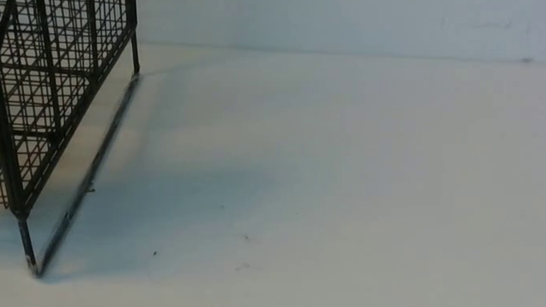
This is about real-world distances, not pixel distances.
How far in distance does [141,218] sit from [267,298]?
3.66 inches

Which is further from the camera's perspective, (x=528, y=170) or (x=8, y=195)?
(x=528, y=170)

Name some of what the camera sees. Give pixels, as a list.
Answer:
- rack [48, 48]

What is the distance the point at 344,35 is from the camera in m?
0.588

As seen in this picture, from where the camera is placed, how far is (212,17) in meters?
0.587

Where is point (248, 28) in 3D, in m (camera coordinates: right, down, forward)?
(-0.020, -0.101, 0.590)

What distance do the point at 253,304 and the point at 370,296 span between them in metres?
0.058

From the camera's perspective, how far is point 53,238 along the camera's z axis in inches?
15.04

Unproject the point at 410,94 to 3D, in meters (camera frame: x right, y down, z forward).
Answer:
(0.099, -0.042, 0.540)

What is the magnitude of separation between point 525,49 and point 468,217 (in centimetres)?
22.0

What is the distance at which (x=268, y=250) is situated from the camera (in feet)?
1.260

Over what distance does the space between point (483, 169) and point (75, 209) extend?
0.248 meters

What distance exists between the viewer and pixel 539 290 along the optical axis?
1.206 ft

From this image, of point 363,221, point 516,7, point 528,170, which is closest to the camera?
point 363,221

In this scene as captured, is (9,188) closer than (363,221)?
Yes

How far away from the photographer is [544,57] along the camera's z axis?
1.924ft

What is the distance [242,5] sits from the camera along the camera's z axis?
0.580 m

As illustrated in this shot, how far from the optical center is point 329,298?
35.6 cm
